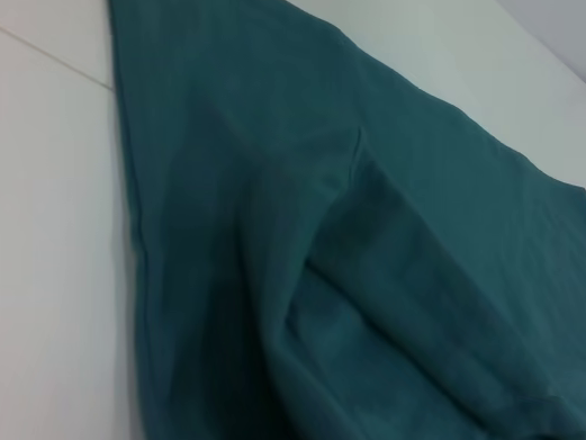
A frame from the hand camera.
Q1. How much distance lies between the spot at (415, 362) and the spot at (197, 205), point to point (cm)? Leave out the unit.
A1. 13.2

Q2. Need the closer of the spot at (507, 404) and the spot at (197, 205) to the camera.
A2. spot at (197, 205)

Q3. Camera-wise, the shirt at (366, 245) or the spot at (330, 37), which is closer?
A3. shirt at (366, 245)

Q4. For this image, is the spot at (309, 411) less than 40 centimeters away from the camera?
A4. yes

Q5. Verify: the spot at (493, 388) has smaller depth from the camera than the spot at (125, 298).
A5. no

Q6. From the camera, how far is the spot at (415, 362) (cm)? Leave out the unit.
A6. 33.0

Q7. need distance the spot at (309, 411) to the shirt at (366, 245)
(Unit: cm) Leave out the unit.
A7. 8.7

